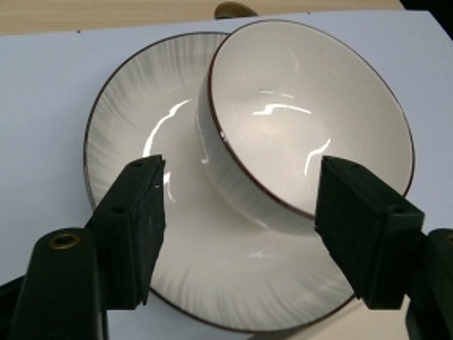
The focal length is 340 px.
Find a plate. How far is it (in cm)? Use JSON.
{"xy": [254, 279], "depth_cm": 19.0}
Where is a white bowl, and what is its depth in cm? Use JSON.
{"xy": [298, 101], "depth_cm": 21.3}
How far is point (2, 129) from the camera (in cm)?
18.7
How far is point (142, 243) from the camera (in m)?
0.08
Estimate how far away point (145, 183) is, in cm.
8.8
